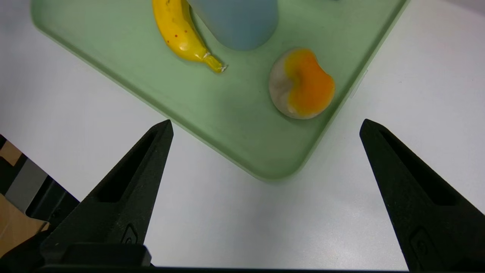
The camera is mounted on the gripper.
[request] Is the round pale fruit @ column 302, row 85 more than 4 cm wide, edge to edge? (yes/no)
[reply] Yes
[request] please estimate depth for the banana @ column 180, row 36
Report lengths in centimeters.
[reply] Its depth is about 23.5 cm.
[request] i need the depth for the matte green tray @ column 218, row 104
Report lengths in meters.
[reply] Approximately 0.253 m.
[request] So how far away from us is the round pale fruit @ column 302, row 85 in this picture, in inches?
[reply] I'd estimate 7.7 in.
